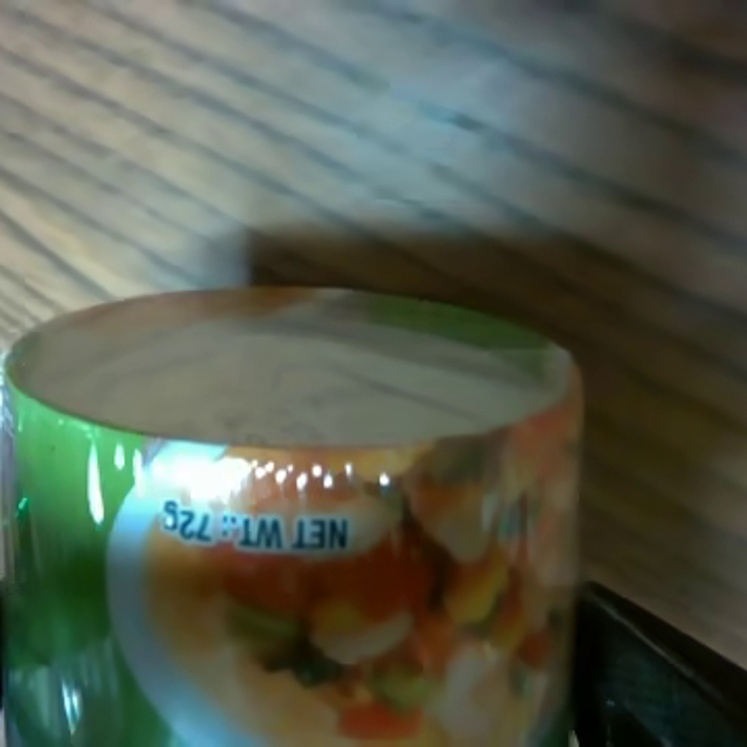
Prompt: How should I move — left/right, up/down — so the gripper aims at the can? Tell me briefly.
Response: Needs 0.0 cm right and 3.9 cm up to point at the can.

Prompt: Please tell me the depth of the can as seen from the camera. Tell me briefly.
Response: Close to 6.1 cm.

